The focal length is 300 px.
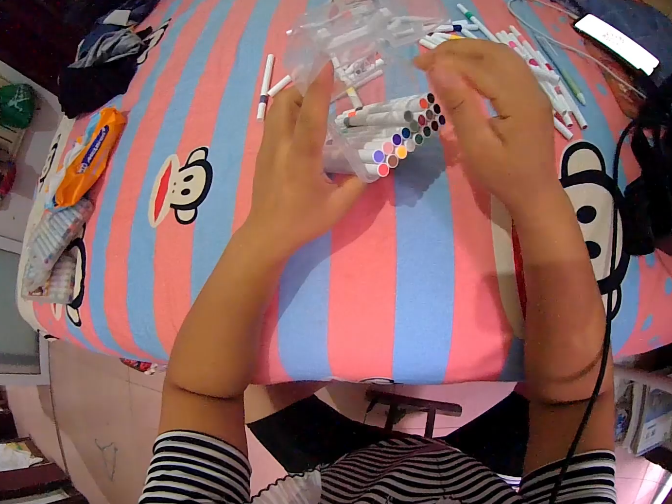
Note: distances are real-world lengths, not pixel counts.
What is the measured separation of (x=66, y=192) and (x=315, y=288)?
1.474ft

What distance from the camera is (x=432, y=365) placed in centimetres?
26.4

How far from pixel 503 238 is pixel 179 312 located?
1.194 ft

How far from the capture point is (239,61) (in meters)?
0.388

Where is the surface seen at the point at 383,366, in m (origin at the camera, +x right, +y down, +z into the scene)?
(0.047, 0.111, 0.277)

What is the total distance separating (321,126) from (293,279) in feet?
0.533

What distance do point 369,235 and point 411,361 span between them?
127 mm

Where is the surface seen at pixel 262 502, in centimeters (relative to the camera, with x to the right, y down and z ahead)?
(-5.7, 20.0, 17.2)

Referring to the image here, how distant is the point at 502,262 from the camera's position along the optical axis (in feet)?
0.804

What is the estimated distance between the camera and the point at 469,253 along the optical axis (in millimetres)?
252

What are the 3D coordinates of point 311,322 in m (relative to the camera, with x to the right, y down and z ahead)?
(-0.024, 0.067, 0.283)

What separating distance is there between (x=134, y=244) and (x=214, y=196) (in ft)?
0.457

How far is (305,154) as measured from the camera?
0.186 meters

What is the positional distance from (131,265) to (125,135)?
0.262 m

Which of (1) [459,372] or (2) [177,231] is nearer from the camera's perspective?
(1) [459,372]

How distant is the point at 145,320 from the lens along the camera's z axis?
0.330 meters

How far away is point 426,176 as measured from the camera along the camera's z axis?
0.898 ft

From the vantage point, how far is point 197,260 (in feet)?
1.067

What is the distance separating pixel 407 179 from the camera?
10.91 inches
